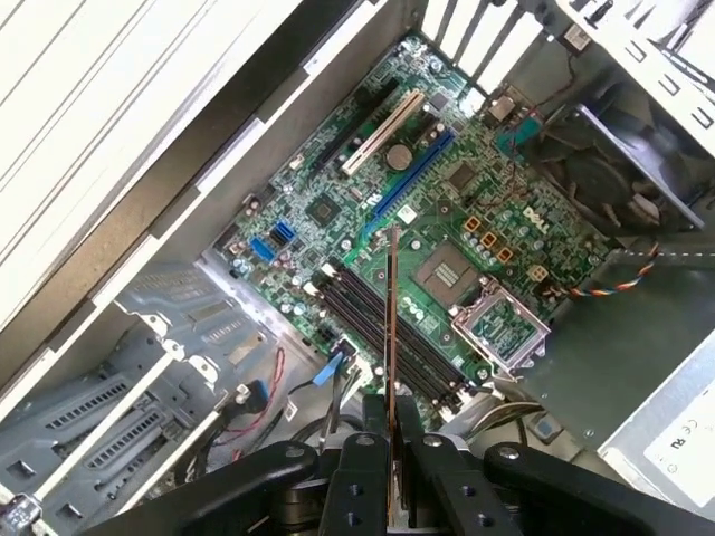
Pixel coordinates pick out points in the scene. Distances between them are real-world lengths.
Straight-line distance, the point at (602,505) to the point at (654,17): 42 cm.
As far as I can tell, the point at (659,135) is 22 cm from the camera.
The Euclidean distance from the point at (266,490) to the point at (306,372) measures 29 cm.
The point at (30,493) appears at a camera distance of 24 cm.
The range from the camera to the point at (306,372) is 38 cm.
